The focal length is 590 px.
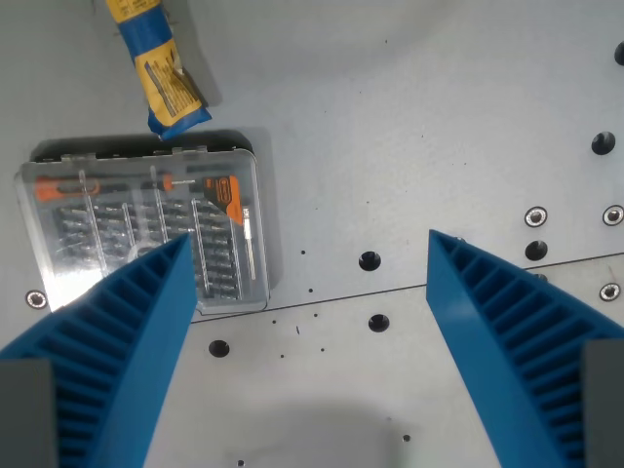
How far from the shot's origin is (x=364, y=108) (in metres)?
0.429

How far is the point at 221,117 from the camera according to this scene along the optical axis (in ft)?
1.410

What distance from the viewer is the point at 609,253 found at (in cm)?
48.7

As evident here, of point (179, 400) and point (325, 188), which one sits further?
point (179, 400)

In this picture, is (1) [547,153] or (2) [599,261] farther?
(2) [599,261]

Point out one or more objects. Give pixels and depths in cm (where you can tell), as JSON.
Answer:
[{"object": "blue bag", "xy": [161, 73], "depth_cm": 38.5}, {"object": "clear bit case", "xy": [146, 234]}]

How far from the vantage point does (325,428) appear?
1.820 ft

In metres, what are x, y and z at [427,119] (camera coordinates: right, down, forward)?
(0.082, -0.089, 0.433)

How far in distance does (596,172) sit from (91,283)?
15.69 inches

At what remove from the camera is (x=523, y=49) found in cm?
41.3

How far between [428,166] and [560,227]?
12.2 cm

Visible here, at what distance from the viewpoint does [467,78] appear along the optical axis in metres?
0.421

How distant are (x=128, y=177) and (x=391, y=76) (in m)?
0.202

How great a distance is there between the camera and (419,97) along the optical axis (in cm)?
42.6

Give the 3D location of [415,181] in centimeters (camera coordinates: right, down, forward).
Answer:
(7.8, -4.5, 45.4)

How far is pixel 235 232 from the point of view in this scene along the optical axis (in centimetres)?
44.3

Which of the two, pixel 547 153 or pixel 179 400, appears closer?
pixel 547 153

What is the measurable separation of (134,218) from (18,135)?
10.2 centimetres
